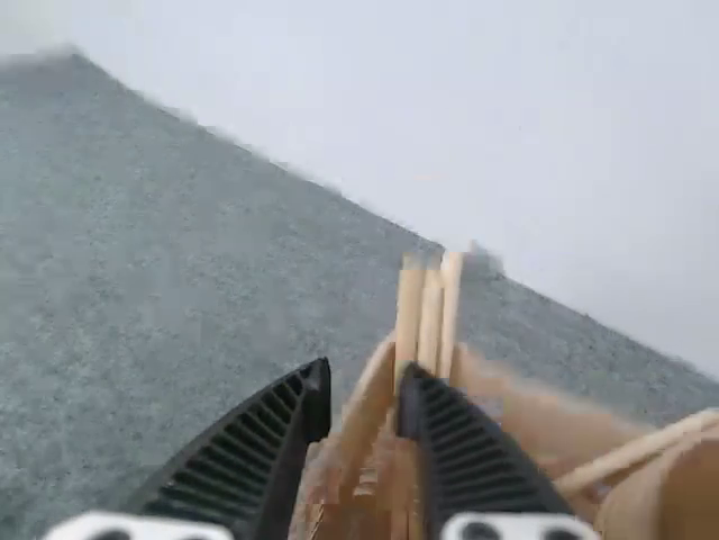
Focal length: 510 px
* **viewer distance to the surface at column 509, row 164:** 37 cm
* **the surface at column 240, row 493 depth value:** 8 cm
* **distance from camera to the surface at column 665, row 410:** 33 cm
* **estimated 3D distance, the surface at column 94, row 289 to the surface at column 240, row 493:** 31 cm
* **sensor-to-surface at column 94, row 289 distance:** 34 cm
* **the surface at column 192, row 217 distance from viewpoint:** 39 cm
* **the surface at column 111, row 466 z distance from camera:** 28 cm
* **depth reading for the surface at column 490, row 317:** 36 cm
